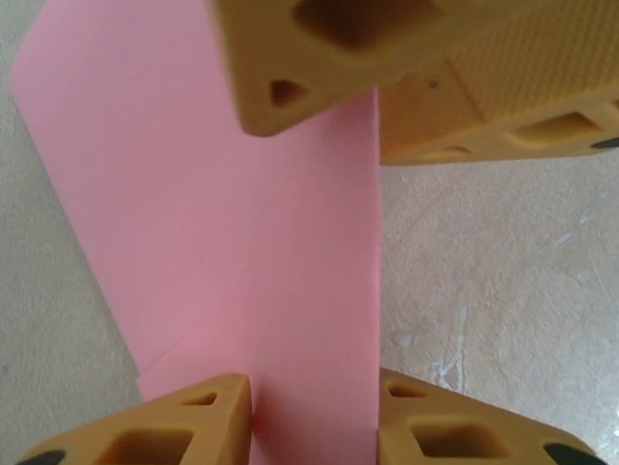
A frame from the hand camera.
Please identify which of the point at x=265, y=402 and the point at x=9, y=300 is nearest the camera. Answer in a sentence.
Of the point at x=9, y=300 and the point at x=265, y=402, the one nearer the lens is the point at x=265, y=402.
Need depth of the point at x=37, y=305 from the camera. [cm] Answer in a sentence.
The point at x=37, y=305 lies at roughly 13.1 centimeters from the camera.
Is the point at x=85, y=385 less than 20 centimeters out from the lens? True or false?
true
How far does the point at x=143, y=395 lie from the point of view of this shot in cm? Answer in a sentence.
The point at x=143, y=395 is at a depth of 12.5 centimeters.
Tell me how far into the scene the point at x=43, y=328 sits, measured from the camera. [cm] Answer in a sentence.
In camera coordinates, the point at x=43, y=328 has a depth of 13.0 centimeters.
